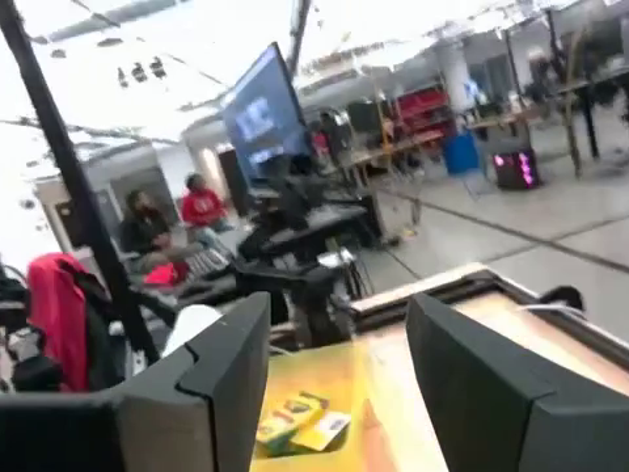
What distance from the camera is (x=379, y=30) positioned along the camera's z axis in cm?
500.2

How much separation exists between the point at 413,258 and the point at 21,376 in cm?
339.3

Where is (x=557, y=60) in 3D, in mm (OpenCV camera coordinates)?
(2714, -1957, 4826)

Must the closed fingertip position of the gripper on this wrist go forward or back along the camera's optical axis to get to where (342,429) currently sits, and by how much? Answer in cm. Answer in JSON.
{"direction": "forward", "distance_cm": 47.3}

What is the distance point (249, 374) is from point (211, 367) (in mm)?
15

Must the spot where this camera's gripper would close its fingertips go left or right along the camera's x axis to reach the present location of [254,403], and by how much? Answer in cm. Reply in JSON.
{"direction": "left", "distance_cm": 1.9}

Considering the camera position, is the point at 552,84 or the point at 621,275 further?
the point at 552,84

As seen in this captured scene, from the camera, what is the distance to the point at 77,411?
0.113 ft

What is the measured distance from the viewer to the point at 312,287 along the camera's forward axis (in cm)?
85.2

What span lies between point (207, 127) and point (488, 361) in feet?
16.081

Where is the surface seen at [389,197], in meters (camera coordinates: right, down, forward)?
(0.975, -0.505, 5.592)

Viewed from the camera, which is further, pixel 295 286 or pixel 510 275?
pixel 510 275

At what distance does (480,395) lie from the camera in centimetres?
7.2

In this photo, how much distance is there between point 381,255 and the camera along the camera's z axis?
13.794 ft

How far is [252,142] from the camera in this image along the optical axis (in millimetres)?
1558

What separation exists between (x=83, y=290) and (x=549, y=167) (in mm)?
5282

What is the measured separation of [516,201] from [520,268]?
1.815 m

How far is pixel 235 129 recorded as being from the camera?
1.665m

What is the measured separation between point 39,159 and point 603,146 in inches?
243.62

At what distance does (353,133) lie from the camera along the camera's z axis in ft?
17.133

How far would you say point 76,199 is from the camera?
30.46 inches

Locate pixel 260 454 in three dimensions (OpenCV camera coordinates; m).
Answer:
(-0.075, 0.298, 0.575)

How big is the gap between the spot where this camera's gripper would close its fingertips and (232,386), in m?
0.045

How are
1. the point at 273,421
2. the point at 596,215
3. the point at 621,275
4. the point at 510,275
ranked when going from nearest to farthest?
the point at 273,421
the point at 621,275
the point at 510,275
the point at 596,215

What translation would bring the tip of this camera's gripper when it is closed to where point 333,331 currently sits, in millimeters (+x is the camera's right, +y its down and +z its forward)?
(31, 174, 755)

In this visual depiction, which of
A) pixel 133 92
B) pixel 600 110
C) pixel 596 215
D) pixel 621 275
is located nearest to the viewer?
pixel 621 275
